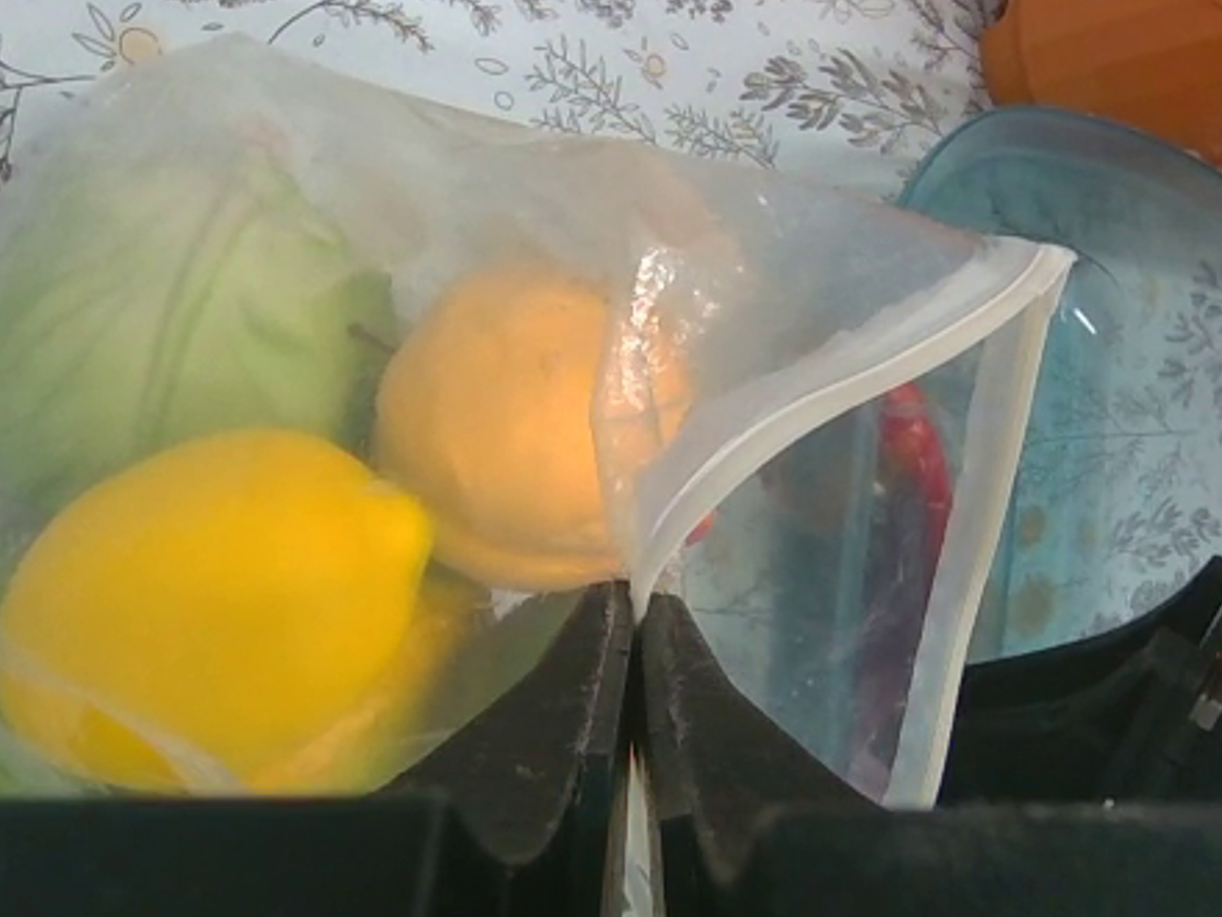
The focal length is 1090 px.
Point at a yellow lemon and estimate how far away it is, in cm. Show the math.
Location: (206, 612)
Edge pixels: (89, 774), (328, 443)
Span in pixels = sqrt((328 - 89)^2 + (774 - 443)^2) = 408 px
Actual span ≈ 8.0 cm
Depth = focal length * actual span / span in pixels = 1090 * 8.0 / 408 = 21.4 cm
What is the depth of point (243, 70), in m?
0.307
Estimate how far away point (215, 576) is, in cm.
21.1
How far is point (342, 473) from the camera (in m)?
0.226
